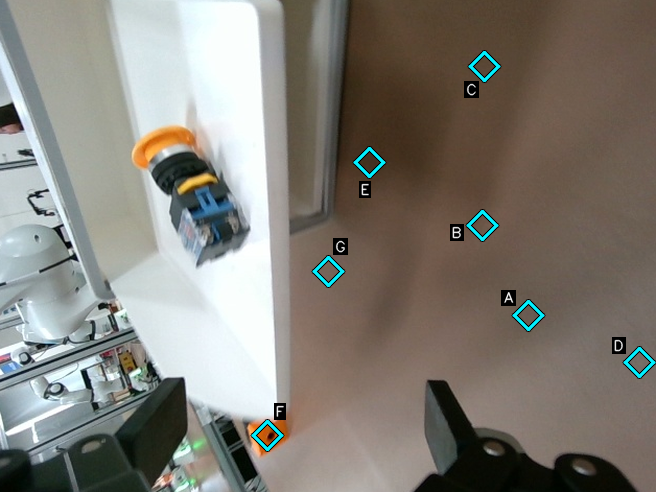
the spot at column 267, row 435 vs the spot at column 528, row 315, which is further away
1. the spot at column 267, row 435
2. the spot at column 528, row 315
1
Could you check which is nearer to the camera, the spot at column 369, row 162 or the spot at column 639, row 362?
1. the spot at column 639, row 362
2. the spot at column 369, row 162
1
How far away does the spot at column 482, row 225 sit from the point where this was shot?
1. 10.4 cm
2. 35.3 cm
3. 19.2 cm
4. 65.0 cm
2
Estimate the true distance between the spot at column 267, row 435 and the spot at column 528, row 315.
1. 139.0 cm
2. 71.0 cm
2
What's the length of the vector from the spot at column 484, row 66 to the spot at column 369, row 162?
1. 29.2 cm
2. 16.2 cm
2
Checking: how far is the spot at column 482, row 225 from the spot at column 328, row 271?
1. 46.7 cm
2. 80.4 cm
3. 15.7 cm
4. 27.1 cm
4
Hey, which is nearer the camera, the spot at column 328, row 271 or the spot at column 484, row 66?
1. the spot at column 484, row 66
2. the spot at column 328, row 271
1
